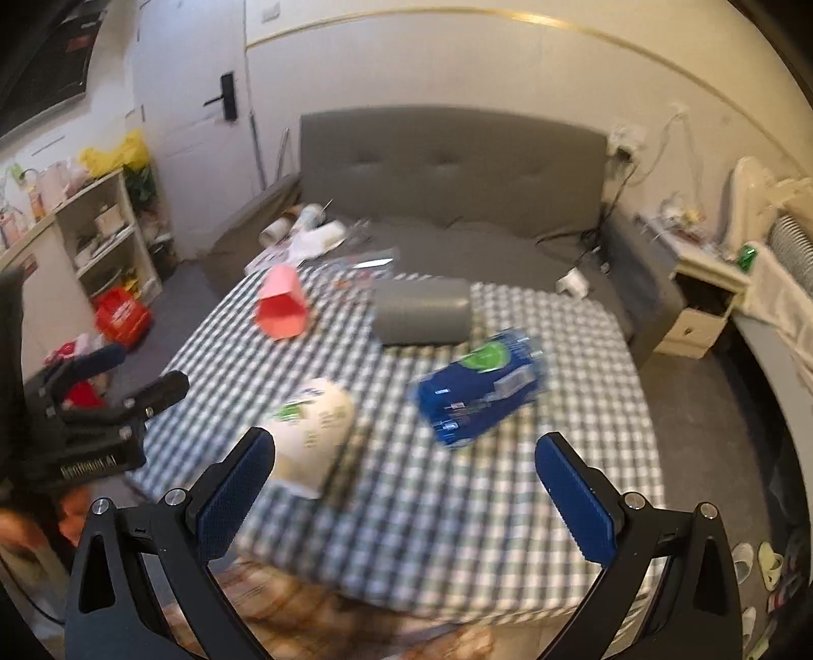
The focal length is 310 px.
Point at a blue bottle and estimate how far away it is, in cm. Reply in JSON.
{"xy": [467, 397], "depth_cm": 22.3}
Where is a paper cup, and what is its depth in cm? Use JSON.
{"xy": [309, 429], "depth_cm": 20.8}
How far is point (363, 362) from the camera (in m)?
0.333
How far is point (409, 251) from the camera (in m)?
0.932
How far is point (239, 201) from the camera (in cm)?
131.9
